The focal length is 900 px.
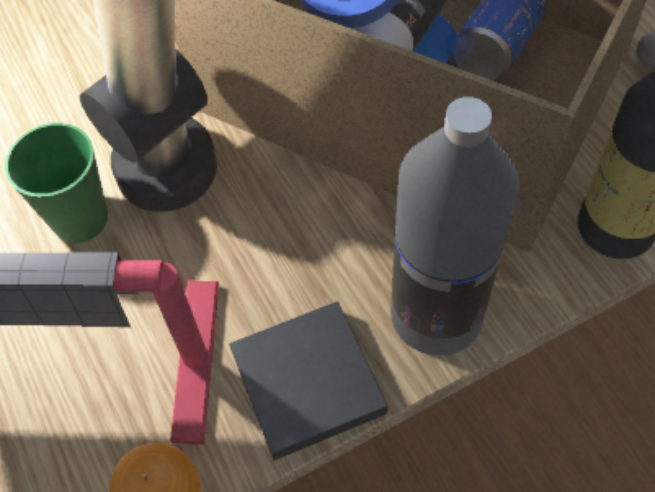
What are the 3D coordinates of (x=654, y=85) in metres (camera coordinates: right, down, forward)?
(0.258, -0.127, 0.718)

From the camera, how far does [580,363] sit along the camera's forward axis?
60.95 inches

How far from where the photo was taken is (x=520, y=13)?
0.954 meters

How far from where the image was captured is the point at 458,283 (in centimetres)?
72.0

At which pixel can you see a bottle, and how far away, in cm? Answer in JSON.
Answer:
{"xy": [450, 231], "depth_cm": 64.9}

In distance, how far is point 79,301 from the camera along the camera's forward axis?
0.708m

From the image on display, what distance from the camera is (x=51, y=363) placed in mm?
857

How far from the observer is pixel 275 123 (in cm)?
93.9

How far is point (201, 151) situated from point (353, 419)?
0.322 metres

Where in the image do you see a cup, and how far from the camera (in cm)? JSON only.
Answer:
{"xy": [56, 169], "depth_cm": 90.6}

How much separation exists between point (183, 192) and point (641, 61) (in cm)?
52.1

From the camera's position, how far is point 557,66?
1.010 meters

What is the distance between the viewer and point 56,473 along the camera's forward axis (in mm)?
806

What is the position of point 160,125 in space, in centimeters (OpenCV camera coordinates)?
(-15.7, -11.4, 83.1)
